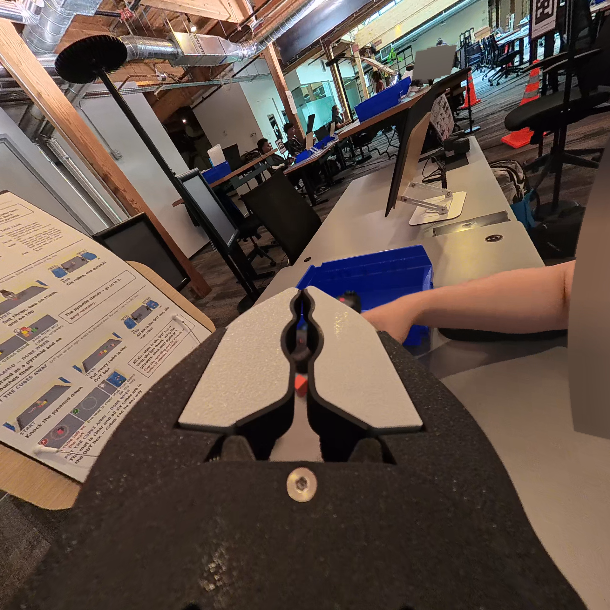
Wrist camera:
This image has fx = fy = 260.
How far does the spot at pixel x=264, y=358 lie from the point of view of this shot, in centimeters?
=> Approx. 8.3cm
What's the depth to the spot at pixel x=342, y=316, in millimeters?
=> Approx. 104mm
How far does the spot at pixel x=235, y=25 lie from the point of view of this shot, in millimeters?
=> Approx. 4863mm
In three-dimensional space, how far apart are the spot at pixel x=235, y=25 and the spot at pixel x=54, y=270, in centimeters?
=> Approx. 695.5cm
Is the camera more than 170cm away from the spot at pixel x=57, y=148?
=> Yes
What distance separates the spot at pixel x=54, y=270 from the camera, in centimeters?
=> Approx. 40.9cm
